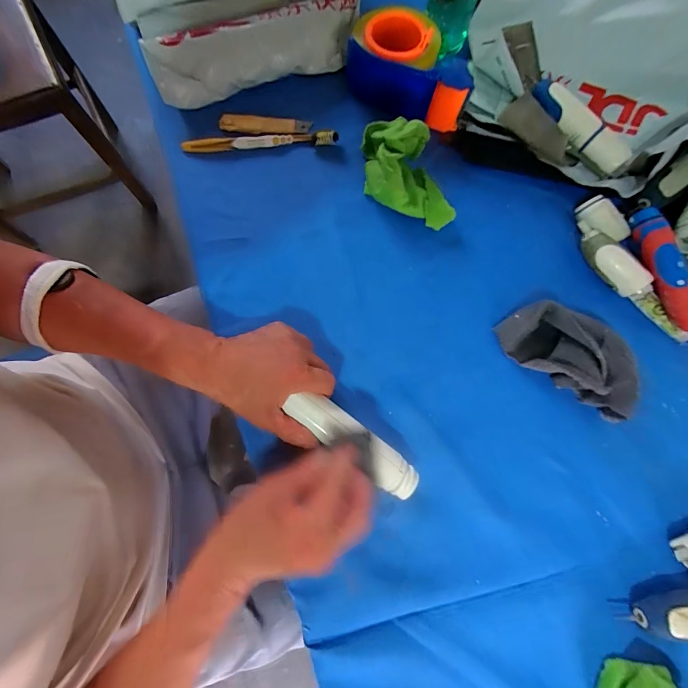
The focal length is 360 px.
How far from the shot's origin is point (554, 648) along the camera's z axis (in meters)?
0.328

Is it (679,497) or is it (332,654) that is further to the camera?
(679,497)

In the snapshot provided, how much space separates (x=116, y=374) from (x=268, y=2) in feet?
1.591

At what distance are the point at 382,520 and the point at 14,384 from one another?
373mm

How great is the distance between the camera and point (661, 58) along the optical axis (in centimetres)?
42.7

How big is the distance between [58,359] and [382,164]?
43.7cm

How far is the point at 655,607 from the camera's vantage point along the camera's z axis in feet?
1.071

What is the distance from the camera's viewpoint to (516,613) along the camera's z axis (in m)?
0.332

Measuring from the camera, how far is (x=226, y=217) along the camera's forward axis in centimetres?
39.4

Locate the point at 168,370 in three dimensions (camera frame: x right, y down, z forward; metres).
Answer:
(-0.148, 0.022, 0.295)

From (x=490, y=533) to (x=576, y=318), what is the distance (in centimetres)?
21.7

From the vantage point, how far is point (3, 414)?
27.4cm

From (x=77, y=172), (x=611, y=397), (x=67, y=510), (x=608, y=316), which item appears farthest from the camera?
(x=77, y=172)

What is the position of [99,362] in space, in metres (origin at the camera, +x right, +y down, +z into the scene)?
(-0.293, 0.021, 0.416)

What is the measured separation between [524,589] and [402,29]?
59.0cm

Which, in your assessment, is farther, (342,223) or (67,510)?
(342,223)

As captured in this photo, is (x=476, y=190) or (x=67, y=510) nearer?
(x=67, y=510)

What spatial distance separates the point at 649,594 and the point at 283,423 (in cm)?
35.0

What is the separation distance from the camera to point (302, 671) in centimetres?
83.0

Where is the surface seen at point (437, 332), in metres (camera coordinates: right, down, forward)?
(0.096, -0.013, 0.380)

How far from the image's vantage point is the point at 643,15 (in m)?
0.436

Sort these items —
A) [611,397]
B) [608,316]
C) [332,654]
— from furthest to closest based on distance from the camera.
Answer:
1. [608,316]
2. [611,397]
3. [332,654]

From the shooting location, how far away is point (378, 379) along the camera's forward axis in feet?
1.198
